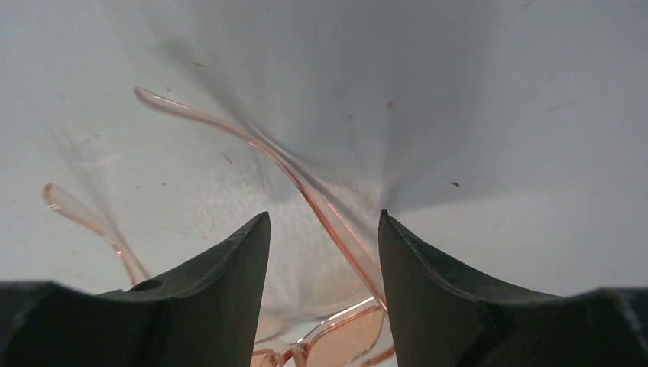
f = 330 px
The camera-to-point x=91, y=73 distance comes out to fourteen centimetres.
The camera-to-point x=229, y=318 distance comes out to nine centimetres.
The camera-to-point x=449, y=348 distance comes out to seven centimetres.
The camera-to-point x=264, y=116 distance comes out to fourteen centimetres.
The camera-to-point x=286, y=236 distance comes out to seventeen centimetres.
